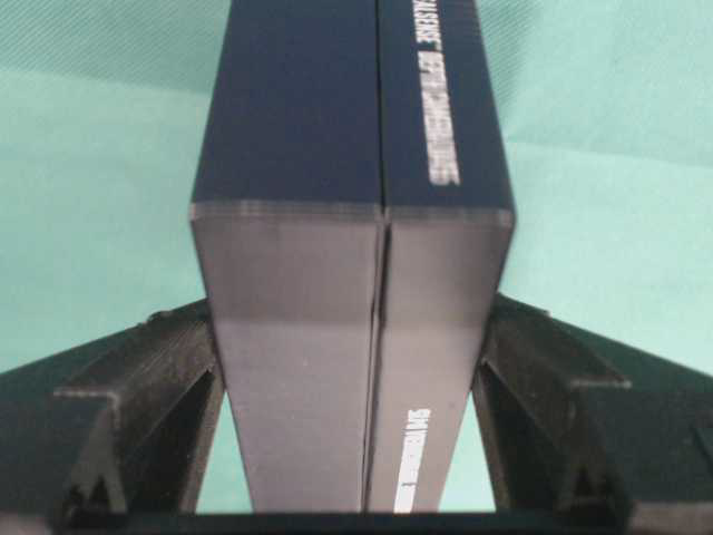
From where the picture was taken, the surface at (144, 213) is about 26.0 cm away.
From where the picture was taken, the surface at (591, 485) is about 9.0 cm away.
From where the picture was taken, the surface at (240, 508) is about 33.5 cm away.
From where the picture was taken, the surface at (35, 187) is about 25.7 cm away.
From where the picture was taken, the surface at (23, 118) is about 24.4 cm away.
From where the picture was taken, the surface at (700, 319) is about 27.6 cm away.
